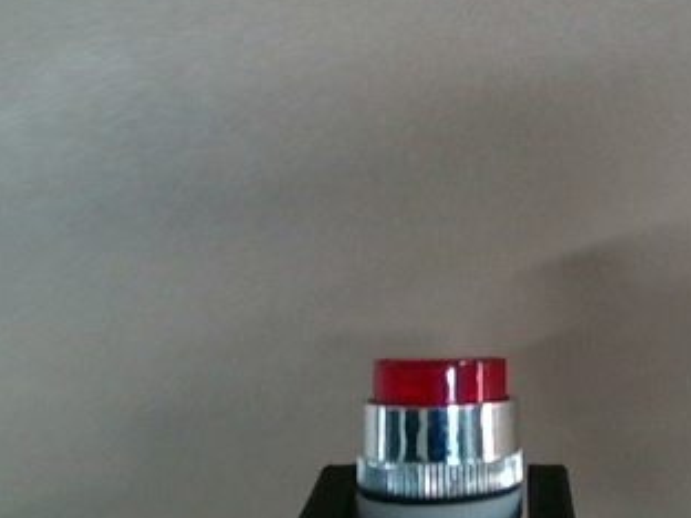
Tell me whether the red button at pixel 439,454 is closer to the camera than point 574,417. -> Yes
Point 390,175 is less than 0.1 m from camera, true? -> No
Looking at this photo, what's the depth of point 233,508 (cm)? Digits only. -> 22.0
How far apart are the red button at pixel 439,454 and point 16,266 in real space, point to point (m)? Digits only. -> 0.120
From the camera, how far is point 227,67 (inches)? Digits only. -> 7.2
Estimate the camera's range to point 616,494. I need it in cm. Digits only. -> 19.2
